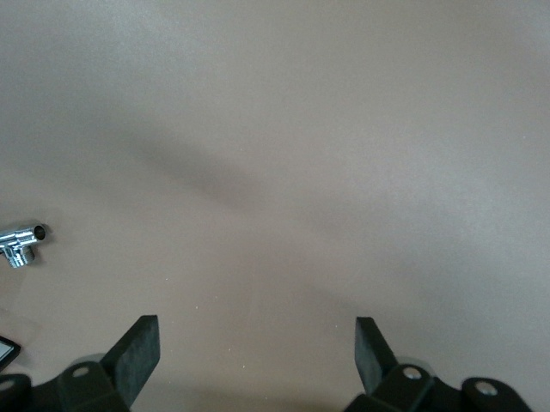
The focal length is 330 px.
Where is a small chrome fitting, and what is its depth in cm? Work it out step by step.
Pixel: (15, 242)
Edge pixels: (20, 227), (27, 264)
Apparent size = sqrt((27 - 20)^2 + (264 - 227)^2) = 38 px
Physical size ≈ 3.7 cm
Depth = focal length * physical size / apparent size = 330 * 3.7 / 38 = 32.1 cm
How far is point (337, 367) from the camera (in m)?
0.36
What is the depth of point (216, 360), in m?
0.36
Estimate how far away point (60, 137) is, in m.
0.30
